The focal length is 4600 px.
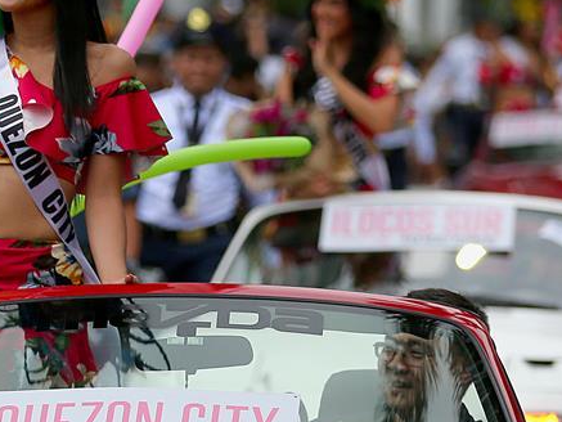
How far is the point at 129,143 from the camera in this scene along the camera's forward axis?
12189mm

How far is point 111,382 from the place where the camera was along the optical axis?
33.1ft

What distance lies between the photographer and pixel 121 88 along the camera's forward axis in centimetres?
1230

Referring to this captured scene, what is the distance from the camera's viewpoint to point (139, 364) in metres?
10.2

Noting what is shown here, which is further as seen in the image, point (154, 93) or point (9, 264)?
point (154, 93)

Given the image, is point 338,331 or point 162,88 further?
point 162,88

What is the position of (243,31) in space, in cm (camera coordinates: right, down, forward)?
(-26, -127, 3252)

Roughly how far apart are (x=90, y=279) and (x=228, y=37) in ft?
49.3

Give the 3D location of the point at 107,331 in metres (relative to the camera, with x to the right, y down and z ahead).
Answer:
(-0.39, 0.27, 10.31)

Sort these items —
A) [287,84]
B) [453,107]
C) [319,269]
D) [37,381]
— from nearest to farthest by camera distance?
[37,381]
[319,269]
[287,84]
[453,107]

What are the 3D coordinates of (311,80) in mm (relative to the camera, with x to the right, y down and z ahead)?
(142, -601, 21187)

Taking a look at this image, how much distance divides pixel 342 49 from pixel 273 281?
322 cm

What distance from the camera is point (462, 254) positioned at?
1806 centimetres

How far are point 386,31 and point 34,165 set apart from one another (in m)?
8.98

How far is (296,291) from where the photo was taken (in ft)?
35.0

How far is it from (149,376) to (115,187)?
2251 mm

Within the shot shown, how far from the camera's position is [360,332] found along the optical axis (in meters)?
10.5

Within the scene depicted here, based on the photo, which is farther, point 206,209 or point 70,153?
point 206,209

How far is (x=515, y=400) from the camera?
10.5 m

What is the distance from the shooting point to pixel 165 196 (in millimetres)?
22416

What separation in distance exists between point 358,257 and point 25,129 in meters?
6.13

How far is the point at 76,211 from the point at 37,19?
0.95 m

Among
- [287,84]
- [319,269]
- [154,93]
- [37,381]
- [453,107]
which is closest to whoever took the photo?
[37,381]
